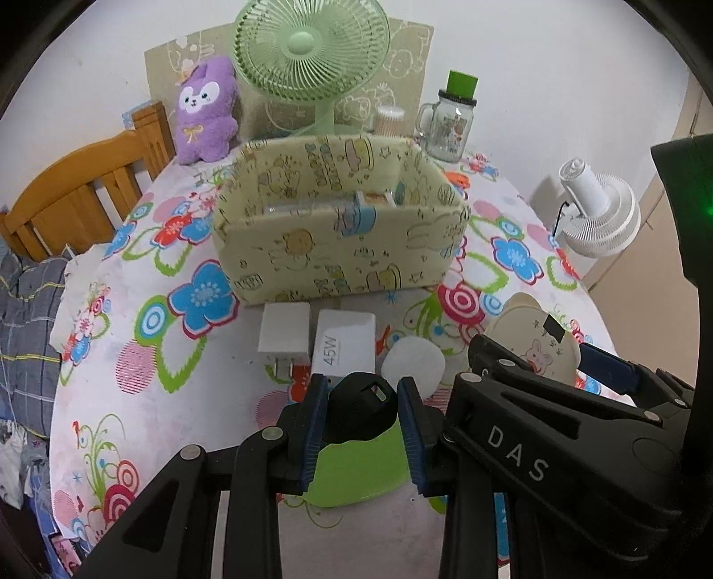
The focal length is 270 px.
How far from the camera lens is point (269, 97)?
29.4 centimetres

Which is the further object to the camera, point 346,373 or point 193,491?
point 346,373

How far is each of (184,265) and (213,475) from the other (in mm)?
277

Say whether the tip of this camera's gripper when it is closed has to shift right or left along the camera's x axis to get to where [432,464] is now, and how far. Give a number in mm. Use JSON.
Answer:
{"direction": "right", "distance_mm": 21}

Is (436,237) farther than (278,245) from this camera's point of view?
Yes

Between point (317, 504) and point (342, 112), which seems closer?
point (317, 504)

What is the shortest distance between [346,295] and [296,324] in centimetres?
6.4

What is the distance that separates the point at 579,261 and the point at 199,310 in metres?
1.38

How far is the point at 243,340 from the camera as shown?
8.76 inches

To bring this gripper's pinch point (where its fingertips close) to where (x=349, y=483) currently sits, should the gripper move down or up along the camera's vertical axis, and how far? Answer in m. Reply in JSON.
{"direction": "down", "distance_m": 0.083}

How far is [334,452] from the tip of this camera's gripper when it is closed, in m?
0.08

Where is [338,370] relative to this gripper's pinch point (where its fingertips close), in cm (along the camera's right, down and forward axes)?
(-1.5, 0.7, 5.9)

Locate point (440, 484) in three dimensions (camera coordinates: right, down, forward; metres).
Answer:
(0.022, 0.047, 0.062)

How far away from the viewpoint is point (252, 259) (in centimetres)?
18.8

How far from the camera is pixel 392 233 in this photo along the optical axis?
0.629ft

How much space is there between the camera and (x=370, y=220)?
178 mm

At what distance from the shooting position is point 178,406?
0.18 meters

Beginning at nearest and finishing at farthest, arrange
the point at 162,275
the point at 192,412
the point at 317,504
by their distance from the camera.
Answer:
the point at 317,504 < the point at 192,412 < the point at 162,275

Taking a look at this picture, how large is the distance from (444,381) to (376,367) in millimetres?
59

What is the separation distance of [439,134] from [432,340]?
1.301 feet

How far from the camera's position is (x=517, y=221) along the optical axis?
367 millimetres

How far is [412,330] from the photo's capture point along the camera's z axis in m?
0.24

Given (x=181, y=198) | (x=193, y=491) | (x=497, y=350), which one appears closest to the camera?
(x=193, y=491)

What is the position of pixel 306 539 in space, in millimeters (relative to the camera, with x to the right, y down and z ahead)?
(-37, 160, 140)

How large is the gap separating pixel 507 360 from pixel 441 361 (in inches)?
4.35

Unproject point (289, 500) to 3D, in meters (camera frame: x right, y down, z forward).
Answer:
(-0.050, 0.134, 0.156)

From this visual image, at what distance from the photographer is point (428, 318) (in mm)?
250
